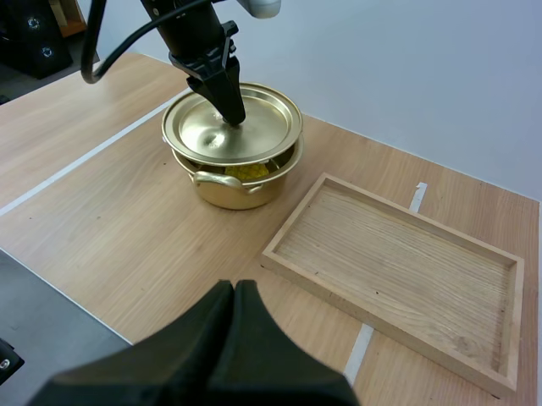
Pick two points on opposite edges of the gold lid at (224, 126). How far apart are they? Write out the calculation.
Real size ≈ 16.6 cm
Edges: (165, 138), (300, 113)
Size in the image = sqrt((300 - 165)^2 + (138 - 113)^2) = 137 px
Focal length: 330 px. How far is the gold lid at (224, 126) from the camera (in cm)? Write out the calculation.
Depth = focal length * real size / size in the image = 330 * 16.6 / 137 = 40.0 cm
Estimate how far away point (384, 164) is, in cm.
50.8
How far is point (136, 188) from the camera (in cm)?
44.3
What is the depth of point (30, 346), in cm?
97.4
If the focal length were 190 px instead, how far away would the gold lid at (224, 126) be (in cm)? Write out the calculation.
Depth = focal length * real size / size in the image = 190 * 16.6 / 137 = 23.0 cm
